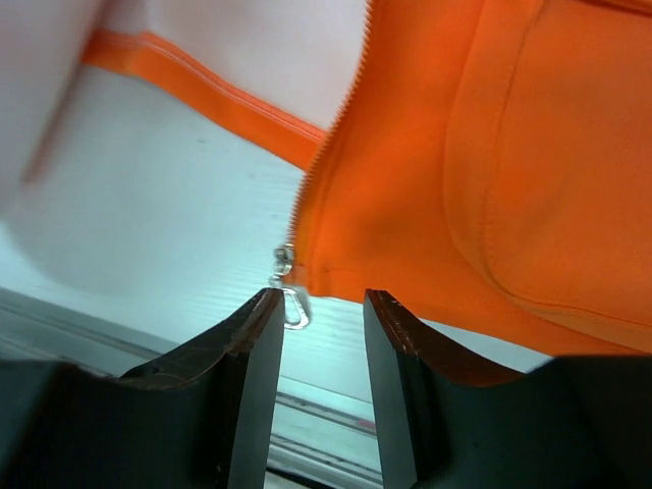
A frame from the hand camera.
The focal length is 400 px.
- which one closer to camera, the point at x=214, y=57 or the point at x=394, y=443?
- The point at x=394, y=443
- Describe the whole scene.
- An orange fabric item with a metal zipper lies open on a pale, whitish surface, showing some white material on the left. Two dark gripper fingers reach in from the bottom of the view, with the zipper pull near them. Metallic-looking rails or edges run along the lower part of the scene.
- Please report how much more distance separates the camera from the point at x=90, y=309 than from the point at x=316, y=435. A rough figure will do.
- 5 centimetres
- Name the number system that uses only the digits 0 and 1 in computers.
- Binary
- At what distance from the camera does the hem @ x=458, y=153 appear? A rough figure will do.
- 16 centimetres
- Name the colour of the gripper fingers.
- Black or dark grey
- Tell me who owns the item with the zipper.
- I can't tell who owns it from the photo.
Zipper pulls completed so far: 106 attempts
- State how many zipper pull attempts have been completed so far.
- 106 attempts
